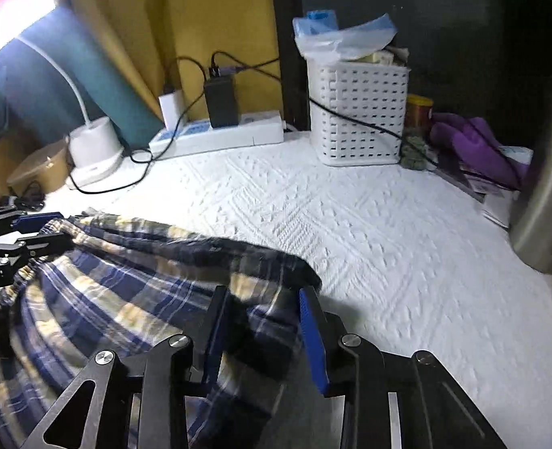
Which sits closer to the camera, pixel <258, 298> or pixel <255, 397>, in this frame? Pixel <255, 397>.
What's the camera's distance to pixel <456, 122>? 23.1 cm.
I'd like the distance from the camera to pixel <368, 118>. 22.0 cm.
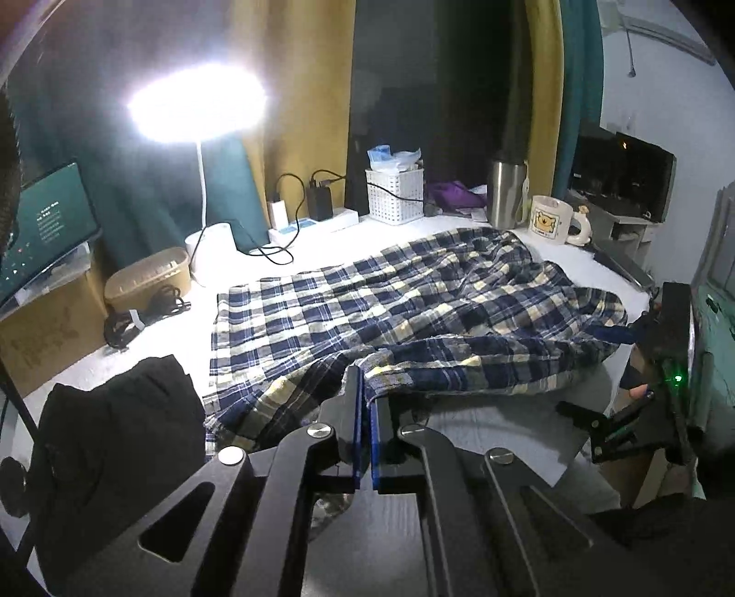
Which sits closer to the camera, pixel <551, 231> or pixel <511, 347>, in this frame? Pixel <511, 347>.
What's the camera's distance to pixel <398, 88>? 53.1 cm.
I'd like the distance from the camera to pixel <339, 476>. 6.6 cm.
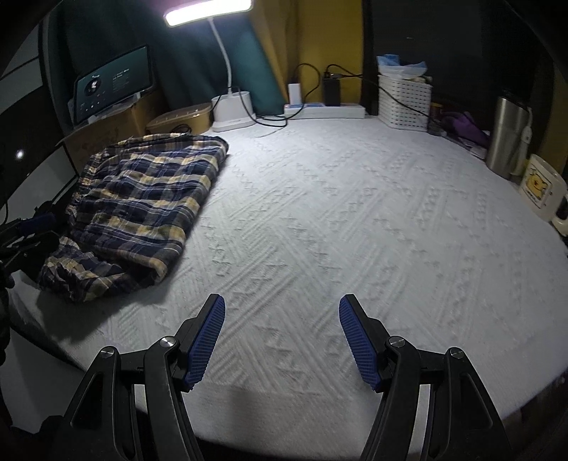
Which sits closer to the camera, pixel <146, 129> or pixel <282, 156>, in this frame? Pixel <282, 156>.
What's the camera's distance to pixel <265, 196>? 24.4 cm.
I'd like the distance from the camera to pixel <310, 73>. 39.8 cm.
